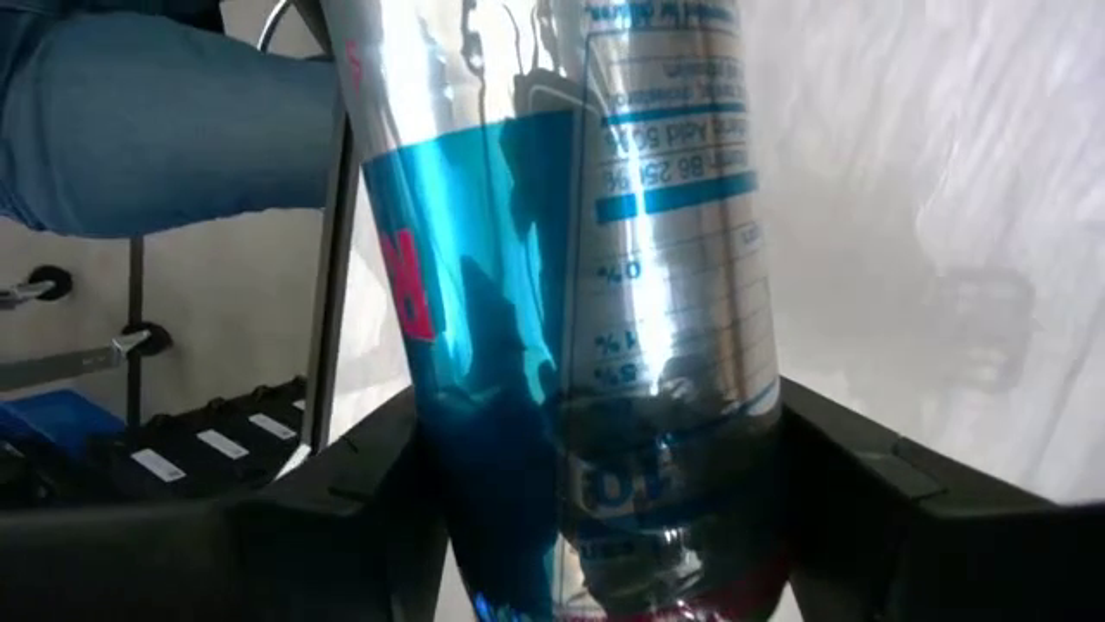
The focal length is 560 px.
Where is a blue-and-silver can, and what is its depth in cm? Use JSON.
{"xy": [549, 111], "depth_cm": 6.3}
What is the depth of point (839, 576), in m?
0.077
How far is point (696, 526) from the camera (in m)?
0.071
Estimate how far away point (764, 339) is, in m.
0.078
